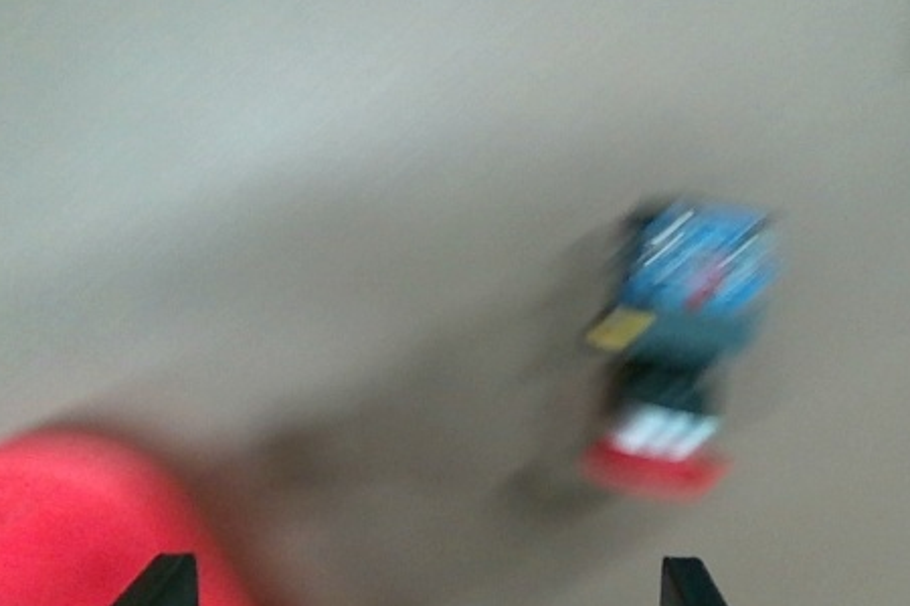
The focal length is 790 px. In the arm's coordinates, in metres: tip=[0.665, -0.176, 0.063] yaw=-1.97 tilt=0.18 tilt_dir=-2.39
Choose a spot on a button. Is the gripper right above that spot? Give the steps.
Button: at (678, 330)
Going straight down, the gripper lands at: (408, 450)
Error right in the picture: about 0.075 m
Error up in the picture: about 0.037 m
Picture right, in the arm's axes = (cos(yaw), sin(yaw)) = (cos(-1.97), sin(-1.97)) = (-0.389, -0.921)
Picture up, in the arm's axes = (-sin(yaw), cos(yaw)) = (0.921, -0.389)
Move = error right * picture right + error up * picture up = 0.075 * (-0.389, -0.921) + 0.037 * (0.921, -0.389) = (0.005, -0.083) m
Target = tip + move = (0.665, -0.176) + (0.005, -0.083) = (0.670, -0.259) m
Length of the move = sqrt(0.005^2 + (-0.083)^2) = 0.083 m
Lined up (within 0.02 m)? 0.083 >= 0.02, so no
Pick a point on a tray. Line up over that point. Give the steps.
Tray: at (11, 572)
Going straight down, the gripper lands at: (408, 450)
Error right in the picture: about -0.110 m
Error up in the picture: about -0.024 m
Picture right, in the arm's axes = (cos(yaw), sin(yaw)) = (cos(-1.97), sin(-1.97)) = (-0.389, -0.921)
Picture up, in the arm's axes = (-sin(yaw), cos(yaw)) = (0.921, -0.389)
Move = error right * picture right + error up * picture up = -0.110 * (-0.389, -0.921) + (-0.024) * (0.921, -0.389) = (0.021, 0.111) m
Target = tip + move = (0.665, -0.176) + (0.021, 0.111) = (0.686, -0.065) m
Length of the move = sqrt(0.021^2 + 0.111^2) = 0.113 m
Lined up before moving (within 0.02 m)? 0.113 >= 0.02, so no
